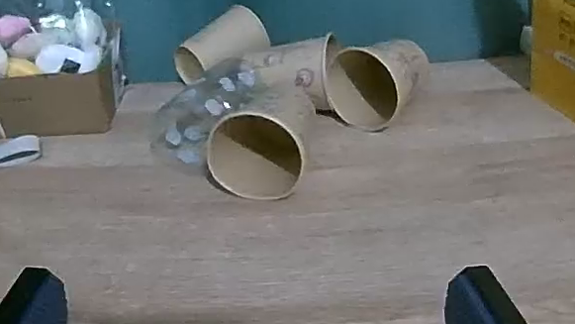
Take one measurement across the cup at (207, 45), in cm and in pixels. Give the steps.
Real size: about 10.0 cm
Edges: (175, 60), (261, 22)
Apparent size = sqrt((261 - 175)^2 + (60 - 22)^2) = 94 px
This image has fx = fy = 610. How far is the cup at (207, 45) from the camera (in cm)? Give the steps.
Distance from the camera = focal length * real size / apparent size = 610 * 10.0 / 94 = 64.9 cm
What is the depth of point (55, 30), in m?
0.58
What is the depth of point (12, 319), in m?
0.09
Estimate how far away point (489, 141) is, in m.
0.49
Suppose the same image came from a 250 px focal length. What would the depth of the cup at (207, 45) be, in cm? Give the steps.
Distance from the camera = focal length * real size / apparent size = 250 * 10.0 / 94 = 26.6 cm
